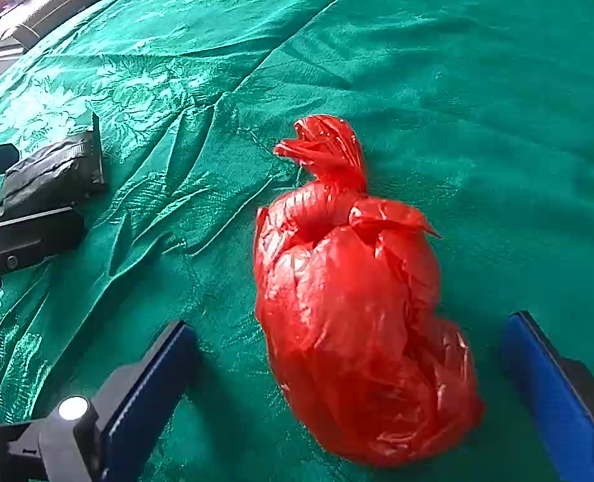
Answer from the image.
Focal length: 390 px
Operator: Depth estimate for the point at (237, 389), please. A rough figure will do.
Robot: roughly 11 centimeters
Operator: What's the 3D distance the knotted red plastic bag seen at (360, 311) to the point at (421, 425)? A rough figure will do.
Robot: roughly 3 centimeters
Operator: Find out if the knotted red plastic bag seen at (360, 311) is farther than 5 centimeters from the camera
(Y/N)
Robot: Y
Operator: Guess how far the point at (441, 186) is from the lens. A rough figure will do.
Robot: roughly 14 centimeters
